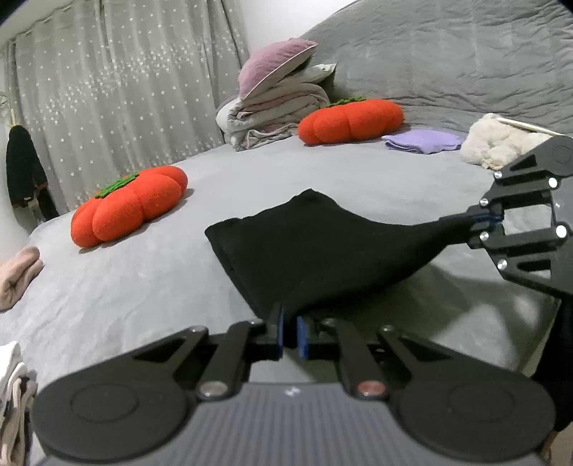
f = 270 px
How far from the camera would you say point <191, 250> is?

The distance between the camera and point <191, 250> comes out to 0.411 m.

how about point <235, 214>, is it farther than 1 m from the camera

No.

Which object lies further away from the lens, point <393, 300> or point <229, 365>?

Depth comparison of point <393, 300> and point <229, 365>: the farther is point <393, 300>.

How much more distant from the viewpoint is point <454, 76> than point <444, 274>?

The camera's distance to point <454, 76> is greater than its distance to point <444, 274> by 0.393 m.

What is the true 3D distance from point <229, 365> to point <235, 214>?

From point <229, 365> to point <235, 214> it is 0.448 m.

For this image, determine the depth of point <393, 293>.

Looking through the camera, point <393, 293> is about 0.240 m away.

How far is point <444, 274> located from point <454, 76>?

Point <444, 274> and point <454, 76> are 0.818 m apart.

